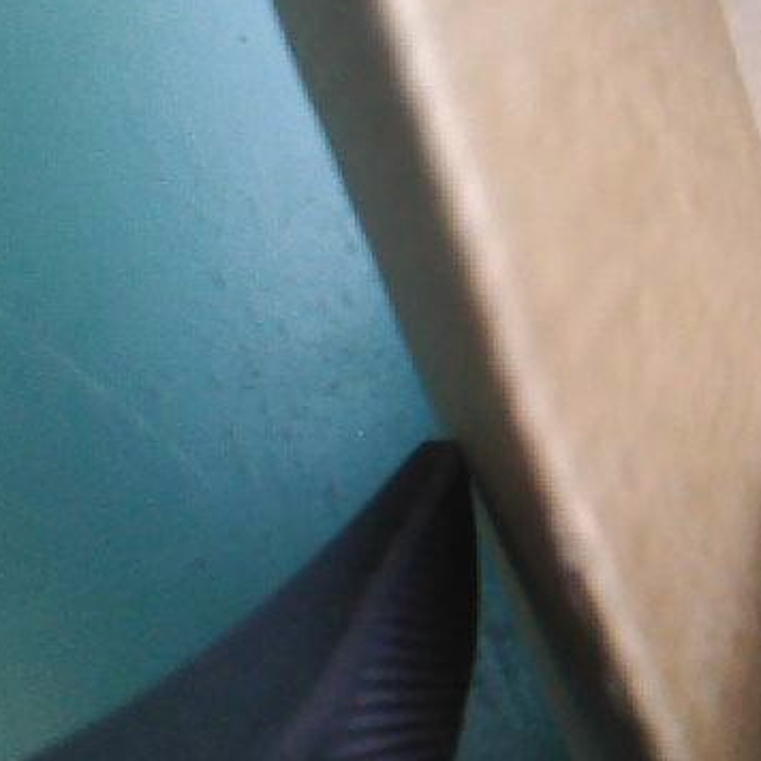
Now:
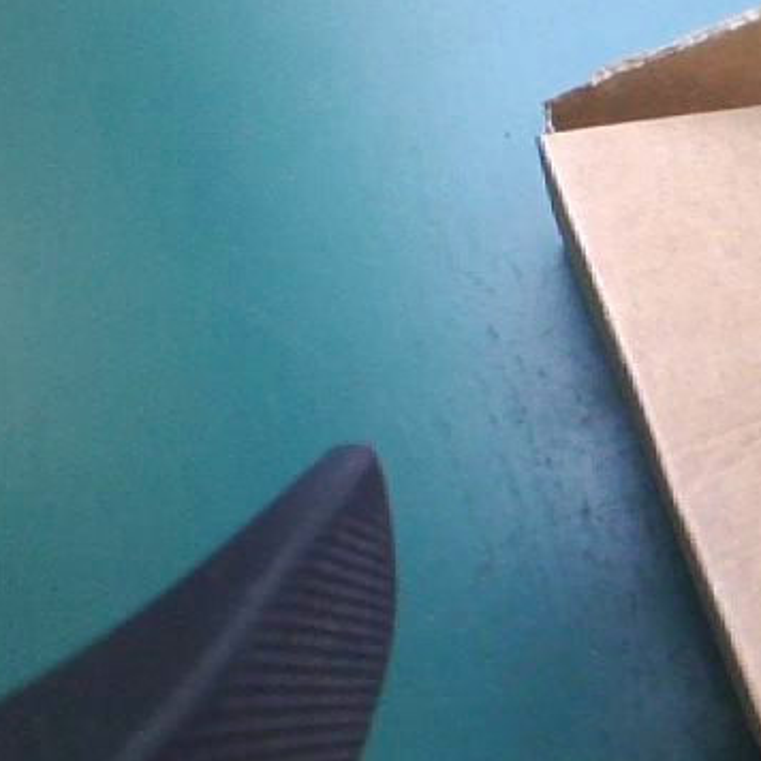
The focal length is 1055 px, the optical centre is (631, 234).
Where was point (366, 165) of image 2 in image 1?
[51, 64]
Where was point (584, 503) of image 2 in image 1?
[330, 484]
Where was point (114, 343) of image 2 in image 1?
out of view
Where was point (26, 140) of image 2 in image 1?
out of view
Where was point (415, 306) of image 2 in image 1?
[116, 245]
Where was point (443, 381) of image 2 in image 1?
[152, 338]
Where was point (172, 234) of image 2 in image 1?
out of view
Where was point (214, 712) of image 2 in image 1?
on the gripper
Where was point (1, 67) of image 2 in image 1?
out of view
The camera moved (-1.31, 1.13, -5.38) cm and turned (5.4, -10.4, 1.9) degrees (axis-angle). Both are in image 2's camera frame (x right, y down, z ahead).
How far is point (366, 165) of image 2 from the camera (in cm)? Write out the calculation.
In image 1: (51, 64)
Lens distortion: too large to triangulate
Depth by eye: about 40.6 cm
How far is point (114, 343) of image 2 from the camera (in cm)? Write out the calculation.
In image 1: out of view, so can't triangulate
Depth by eye: about 38.6 cm
